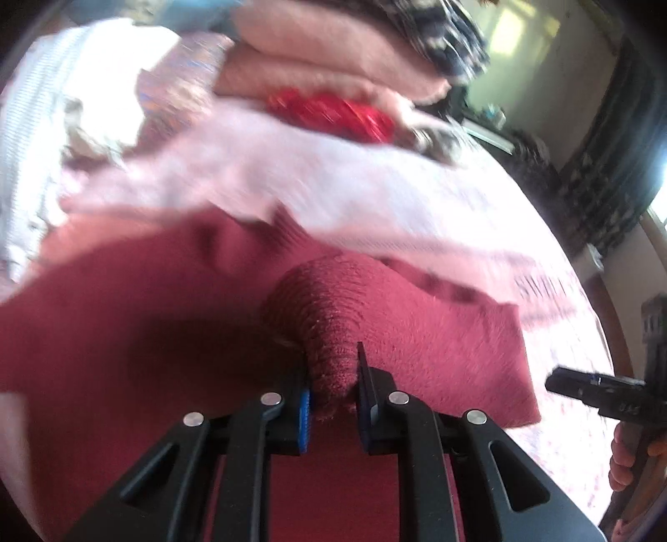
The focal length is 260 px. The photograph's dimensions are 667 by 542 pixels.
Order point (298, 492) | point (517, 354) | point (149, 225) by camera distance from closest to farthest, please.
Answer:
1. point (298, 492)
2. point (517, 354)
3. point (149, 225)

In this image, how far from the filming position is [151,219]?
0.26 metres

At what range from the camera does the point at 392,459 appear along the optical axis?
0.17 metres

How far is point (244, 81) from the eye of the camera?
19.37 inches

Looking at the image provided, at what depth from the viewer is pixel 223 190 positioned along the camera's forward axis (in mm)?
318

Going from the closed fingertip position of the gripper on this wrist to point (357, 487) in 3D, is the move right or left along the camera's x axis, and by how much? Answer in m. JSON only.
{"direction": "right", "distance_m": 0.020}

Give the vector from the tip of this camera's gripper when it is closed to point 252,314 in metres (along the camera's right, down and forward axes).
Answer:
(-0.068, -0.008, 0.081)

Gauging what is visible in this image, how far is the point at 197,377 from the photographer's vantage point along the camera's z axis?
176 mm

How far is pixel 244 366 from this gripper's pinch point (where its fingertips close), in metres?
0.10

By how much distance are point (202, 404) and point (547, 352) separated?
1.434ft

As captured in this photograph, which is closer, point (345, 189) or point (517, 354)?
point (517, 354)

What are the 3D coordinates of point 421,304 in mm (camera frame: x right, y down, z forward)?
(69, 17, 191)

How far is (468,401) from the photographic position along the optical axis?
16.7 centimetres

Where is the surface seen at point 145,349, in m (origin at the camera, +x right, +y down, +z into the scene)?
(-0.163, 0.057, 0.174)

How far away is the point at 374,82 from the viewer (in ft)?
1.58

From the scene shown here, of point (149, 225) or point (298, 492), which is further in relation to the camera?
point (149, 225)

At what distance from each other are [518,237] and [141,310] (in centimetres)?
60.9

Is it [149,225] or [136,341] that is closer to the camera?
[136,341]

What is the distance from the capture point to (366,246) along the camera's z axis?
0.996 feet

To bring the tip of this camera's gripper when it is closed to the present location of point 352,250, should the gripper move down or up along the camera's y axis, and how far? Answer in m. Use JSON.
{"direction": "up", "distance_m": 0.073}

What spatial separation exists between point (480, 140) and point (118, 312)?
168.2cm

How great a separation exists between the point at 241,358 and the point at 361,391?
0.14 metres

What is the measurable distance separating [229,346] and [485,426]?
189 mm

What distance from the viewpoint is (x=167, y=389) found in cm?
16.3

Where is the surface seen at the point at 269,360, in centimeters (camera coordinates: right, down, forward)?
(-5.0, 6.1, 19.3)

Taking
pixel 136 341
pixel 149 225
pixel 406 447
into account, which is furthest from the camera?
pixel 149 225

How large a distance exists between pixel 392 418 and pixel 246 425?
0.148 ft
